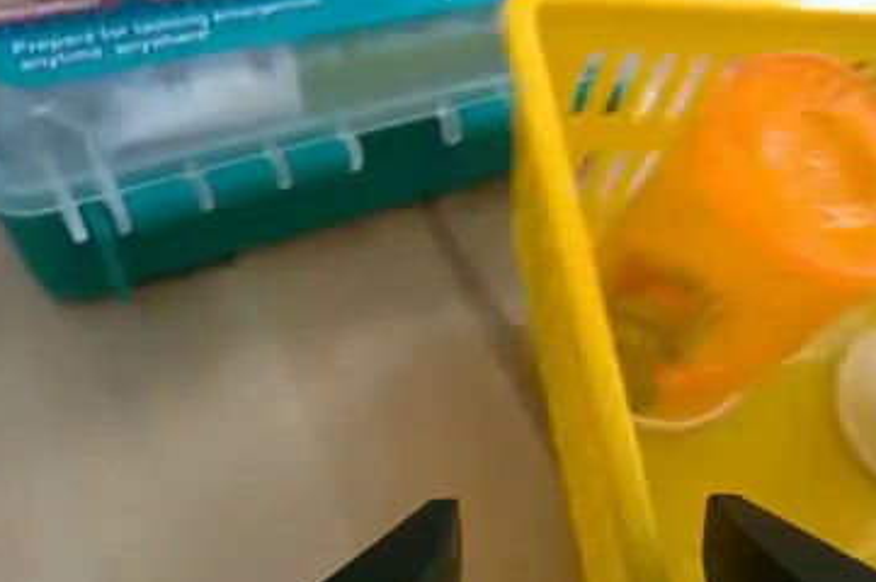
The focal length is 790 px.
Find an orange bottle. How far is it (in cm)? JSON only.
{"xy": [772, 197], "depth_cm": 11.7}
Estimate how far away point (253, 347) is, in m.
0.17
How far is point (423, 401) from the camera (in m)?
0.17
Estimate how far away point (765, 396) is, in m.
0.18
